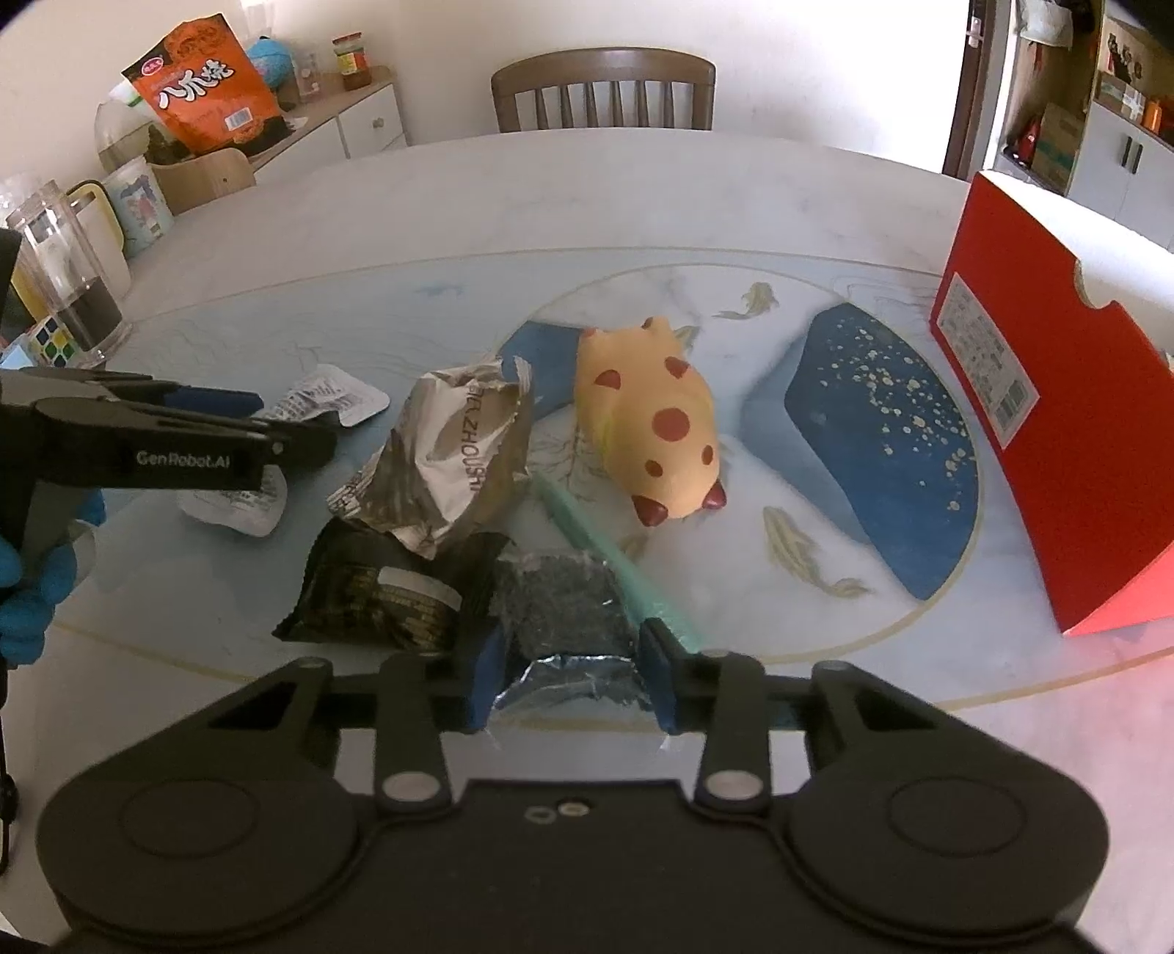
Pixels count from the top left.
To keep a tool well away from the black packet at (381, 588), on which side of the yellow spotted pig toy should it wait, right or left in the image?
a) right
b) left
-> a
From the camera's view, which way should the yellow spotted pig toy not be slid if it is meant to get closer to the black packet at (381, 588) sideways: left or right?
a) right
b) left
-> a
